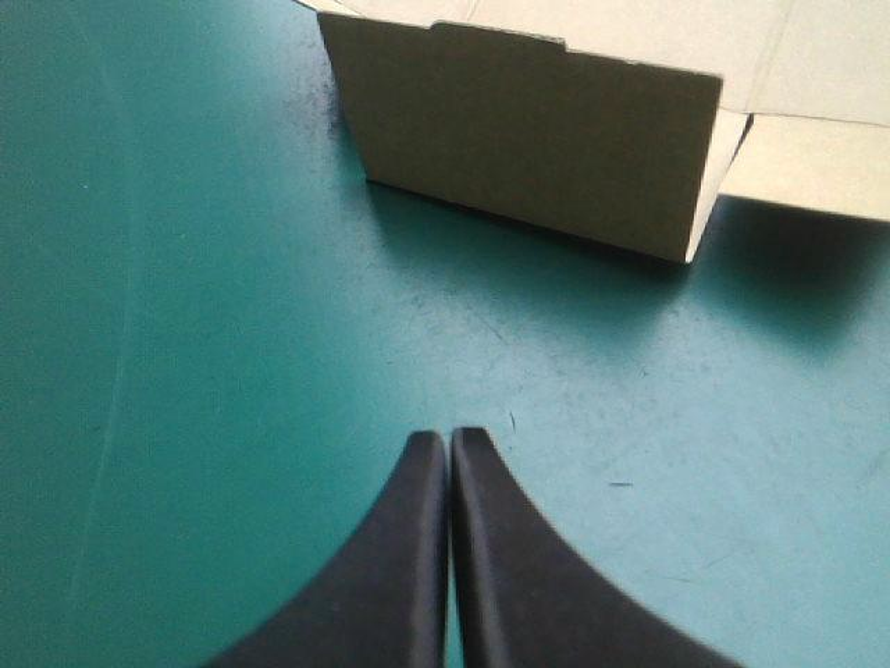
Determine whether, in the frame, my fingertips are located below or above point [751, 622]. Above.
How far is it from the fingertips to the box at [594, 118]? 196 millimetres.
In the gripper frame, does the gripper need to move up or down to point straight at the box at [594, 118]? Up.
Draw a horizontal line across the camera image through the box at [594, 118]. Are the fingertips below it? Yes.
